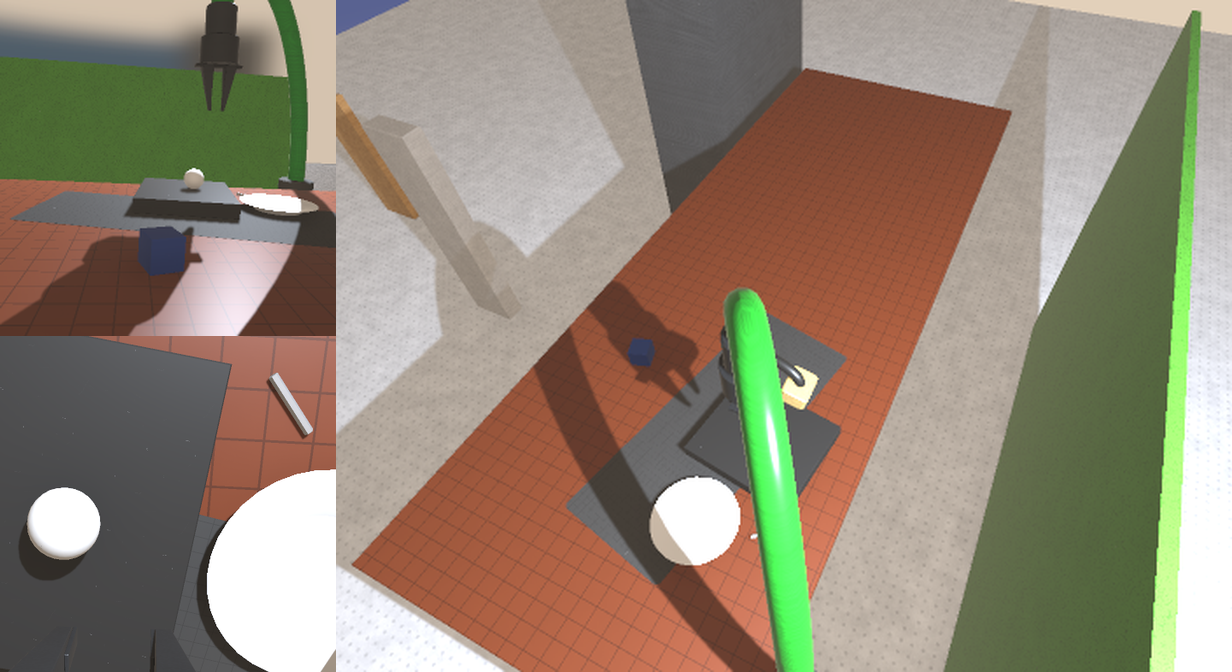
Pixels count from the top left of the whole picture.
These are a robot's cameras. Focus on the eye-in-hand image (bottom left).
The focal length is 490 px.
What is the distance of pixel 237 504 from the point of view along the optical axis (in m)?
0.322

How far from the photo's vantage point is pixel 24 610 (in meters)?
0.308

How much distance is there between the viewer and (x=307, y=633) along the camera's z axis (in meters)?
0.343

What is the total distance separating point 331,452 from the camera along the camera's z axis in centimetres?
31.5

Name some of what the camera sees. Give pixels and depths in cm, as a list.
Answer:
- plate [320,574]: 33.3 cm
- box [17,444]: 28.0 cm
- ball [63,523]: 25.3 cm

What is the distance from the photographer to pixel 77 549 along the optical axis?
261mm

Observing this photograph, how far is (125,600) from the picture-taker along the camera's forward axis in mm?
308

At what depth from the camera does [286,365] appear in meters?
0.300

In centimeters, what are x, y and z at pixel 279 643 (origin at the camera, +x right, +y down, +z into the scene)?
(7.6, 9.5, 33.9)

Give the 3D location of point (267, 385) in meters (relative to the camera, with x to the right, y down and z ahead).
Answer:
(0.061, -0.072, 0.303)

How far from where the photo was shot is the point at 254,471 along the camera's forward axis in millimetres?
317
